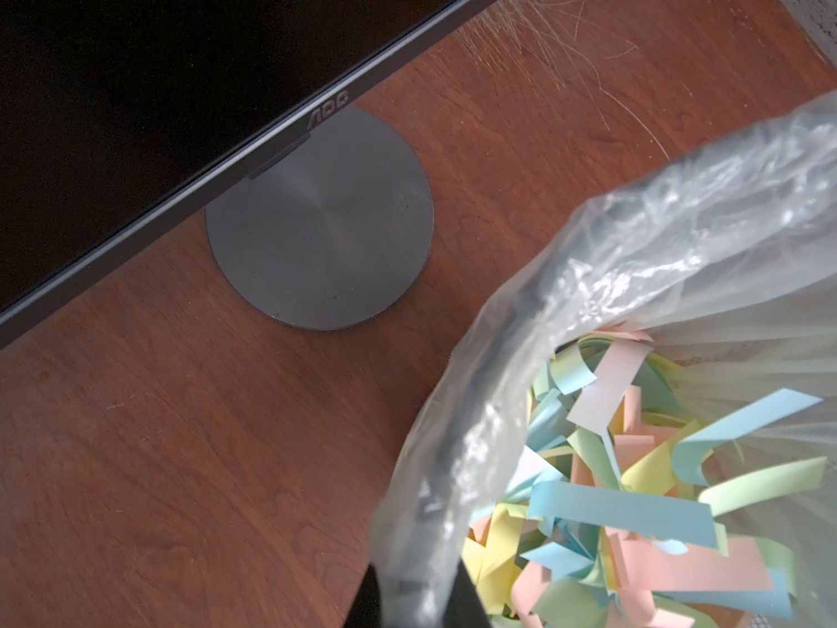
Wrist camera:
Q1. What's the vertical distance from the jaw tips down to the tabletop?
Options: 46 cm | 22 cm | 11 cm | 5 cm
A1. 22 cm

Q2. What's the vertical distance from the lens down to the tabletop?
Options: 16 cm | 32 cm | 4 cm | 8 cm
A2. 32 cm

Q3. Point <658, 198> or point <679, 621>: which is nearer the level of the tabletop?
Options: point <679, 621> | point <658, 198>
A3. point <679, 621>

